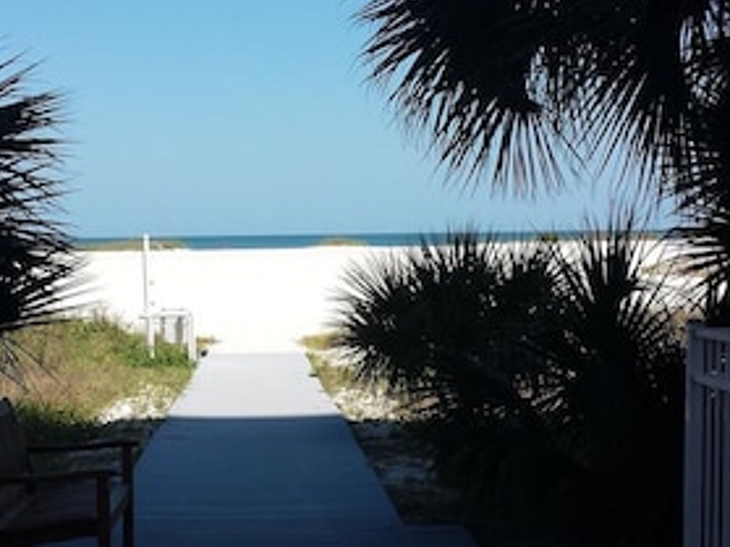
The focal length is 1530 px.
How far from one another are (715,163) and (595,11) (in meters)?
1.25

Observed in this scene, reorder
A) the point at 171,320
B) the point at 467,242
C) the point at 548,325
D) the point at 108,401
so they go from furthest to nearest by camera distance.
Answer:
the point at 171,320 → the point at 108,401 → the point at 467,242 → the point at 548,325

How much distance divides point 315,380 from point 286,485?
8.02 meters

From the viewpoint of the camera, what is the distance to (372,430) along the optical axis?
1395 centimetres

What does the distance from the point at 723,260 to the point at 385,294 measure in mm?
3868

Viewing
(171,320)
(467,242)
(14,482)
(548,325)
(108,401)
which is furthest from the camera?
(171,320)

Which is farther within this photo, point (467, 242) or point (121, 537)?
point (467, 242)

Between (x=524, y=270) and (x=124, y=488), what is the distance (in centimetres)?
292

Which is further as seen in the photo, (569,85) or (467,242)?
(467,242)

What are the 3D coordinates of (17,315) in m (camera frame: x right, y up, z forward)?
(-1.82, -0.22, 7.89)

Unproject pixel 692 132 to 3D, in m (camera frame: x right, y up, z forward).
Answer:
(1.74, 0.76, 8.30)

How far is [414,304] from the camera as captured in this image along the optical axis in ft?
35.6

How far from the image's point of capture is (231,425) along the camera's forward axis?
14367 mm

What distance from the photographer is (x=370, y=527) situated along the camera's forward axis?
927cm

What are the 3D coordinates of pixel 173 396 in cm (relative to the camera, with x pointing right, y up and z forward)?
(-215, -139, 1711)

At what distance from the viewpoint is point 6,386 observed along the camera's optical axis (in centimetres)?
1722

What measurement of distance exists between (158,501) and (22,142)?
11.0ft

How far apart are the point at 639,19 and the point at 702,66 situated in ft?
1.69

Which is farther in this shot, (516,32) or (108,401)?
(108,401)

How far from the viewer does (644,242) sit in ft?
27.6

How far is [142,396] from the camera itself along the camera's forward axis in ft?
56.3

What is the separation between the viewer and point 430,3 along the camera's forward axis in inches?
318

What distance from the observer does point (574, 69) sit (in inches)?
318
